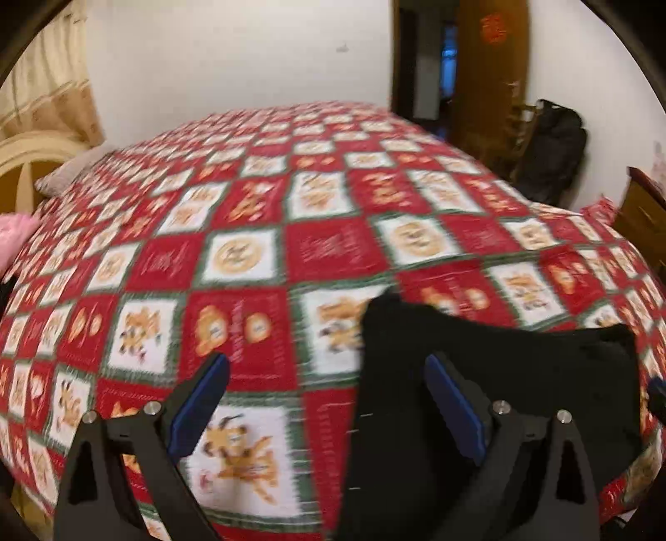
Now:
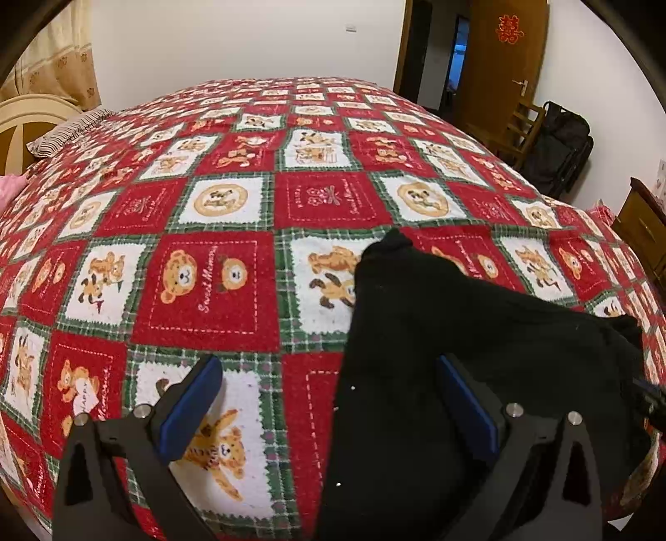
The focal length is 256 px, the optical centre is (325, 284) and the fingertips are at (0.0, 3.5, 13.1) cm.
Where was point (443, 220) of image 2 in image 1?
[435, 260]
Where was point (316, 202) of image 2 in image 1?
[321, 253]
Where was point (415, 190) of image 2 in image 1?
[410, 231]
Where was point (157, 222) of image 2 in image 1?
[183, 279]
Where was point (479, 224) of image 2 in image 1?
[470, 258]
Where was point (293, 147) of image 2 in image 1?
[297, 194]
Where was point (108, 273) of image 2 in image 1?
[145, 327]
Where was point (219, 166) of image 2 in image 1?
[232, 219]
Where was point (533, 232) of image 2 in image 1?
[523, 256]
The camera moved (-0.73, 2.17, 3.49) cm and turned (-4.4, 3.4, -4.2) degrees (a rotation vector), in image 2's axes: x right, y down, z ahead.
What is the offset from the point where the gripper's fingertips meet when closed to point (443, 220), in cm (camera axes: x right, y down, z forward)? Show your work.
Same point in image 1: (435, 260)
Lens distortion: too large to triangulate
Depth ≈ 19.8 cm
Right of the camera ≈ 10.1 cm
Down from the camera ≈ -5.5 cm
From the fingertips = (right, down, depth) - fingertips = (10.1, -5.5, 19.8) - (0.0, 3.5, 13.1) = (10.1, -9.0, 6.7) cm
Would closing now pinch that exact spot? no
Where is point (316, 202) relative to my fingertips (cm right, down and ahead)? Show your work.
Same point in image 1: (321, 253)
Lens distortion: too large to triangulate
Depth ≈ 21.4 cm
Right of the camera ≈ -0.8 cm
Down from the camera ≈ -7.1 cm
From the fingertips = (right, down, depth) - fingertips = (-0.8, -7.1, 21.4) - (0.0, 3.5, 13.1) = (-0.8, -10.6, 8.3) cm
Would closing now pinch that exact spot? no
